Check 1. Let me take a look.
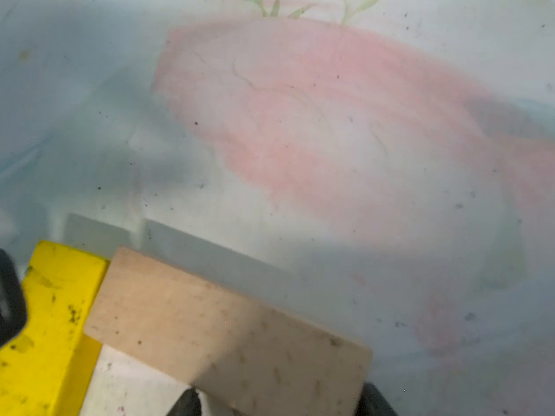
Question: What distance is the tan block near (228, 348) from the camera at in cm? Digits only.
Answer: 8.9

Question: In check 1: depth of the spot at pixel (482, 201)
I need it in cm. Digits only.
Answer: 10.8

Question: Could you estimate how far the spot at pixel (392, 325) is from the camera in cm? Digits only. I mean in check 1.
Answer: 10.0

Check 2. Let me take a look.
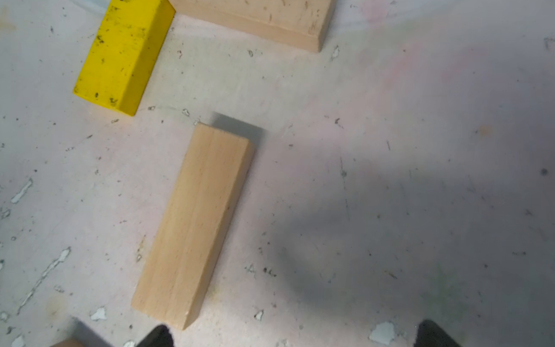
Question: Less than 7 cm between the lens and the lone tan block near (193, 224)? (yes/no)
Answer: No.

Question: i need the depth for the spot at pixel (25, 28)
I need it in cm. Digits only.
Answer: 19.6

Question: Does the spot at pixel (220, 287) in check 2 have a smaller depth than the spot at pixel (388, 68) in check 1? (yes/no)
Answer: No.

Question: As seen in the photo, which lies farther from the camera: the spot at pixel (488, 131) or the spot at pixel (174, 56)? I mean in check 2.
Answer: spot at pixel (174, 56)

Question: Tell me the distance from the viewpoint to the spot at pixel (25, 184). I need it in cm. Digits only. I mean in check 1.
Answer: 13.1

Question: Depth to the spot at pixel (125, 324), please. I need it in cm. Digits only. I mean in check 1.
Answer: 9.4

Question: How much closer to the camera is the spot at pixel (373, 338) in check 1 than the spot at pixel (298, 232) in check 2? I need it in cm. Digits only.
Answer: 5.1

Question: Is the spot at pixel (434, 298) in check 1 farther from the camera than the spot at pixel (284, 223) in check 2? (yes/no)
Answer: No.

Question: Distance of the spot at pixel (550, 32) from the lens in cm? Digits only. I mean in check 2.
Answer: 14.8

